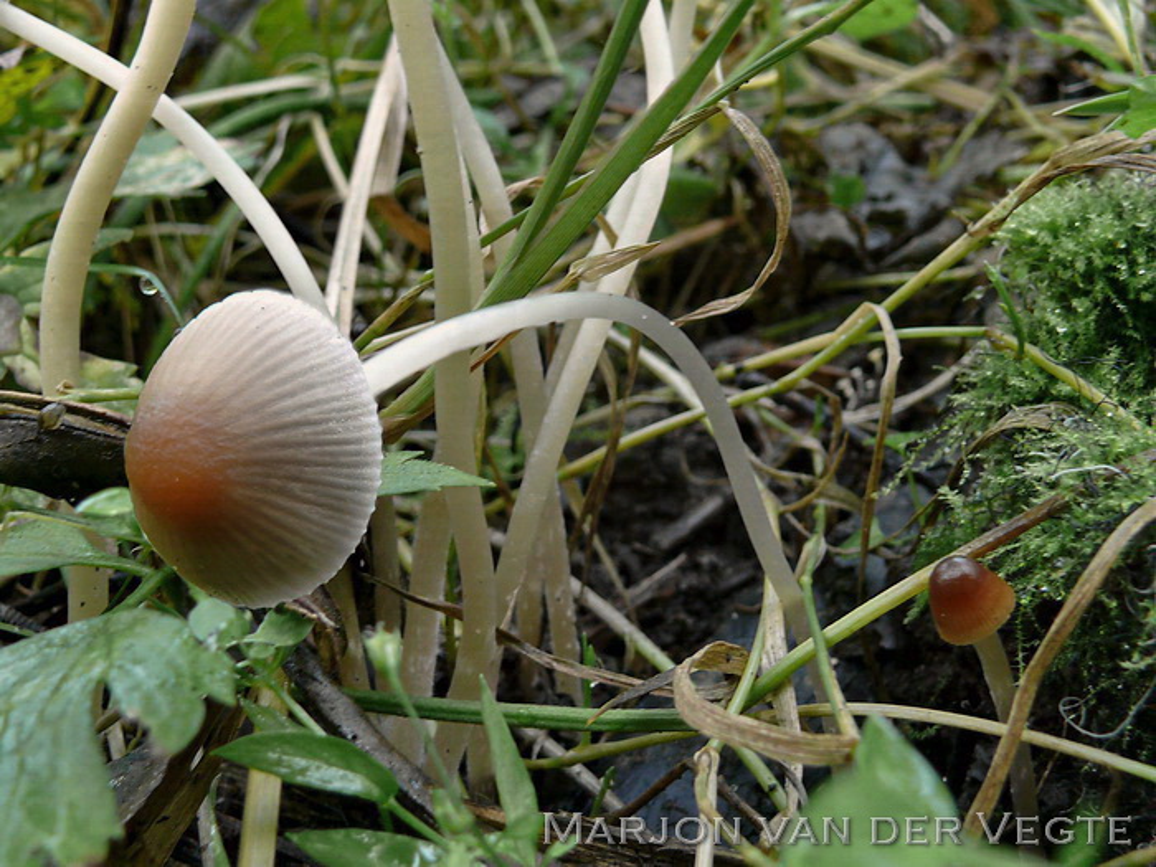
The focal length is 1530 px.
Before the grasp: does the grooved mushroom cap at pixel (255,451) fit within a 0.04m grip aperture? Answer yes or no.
Yes.
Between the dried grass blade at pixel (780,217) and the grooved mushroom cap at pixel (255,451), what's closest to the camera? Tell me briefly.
I'd say the grooved mushroom cap.
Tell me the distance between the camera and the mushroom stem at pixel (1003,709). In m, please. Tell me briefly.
I'd say 0.134m.
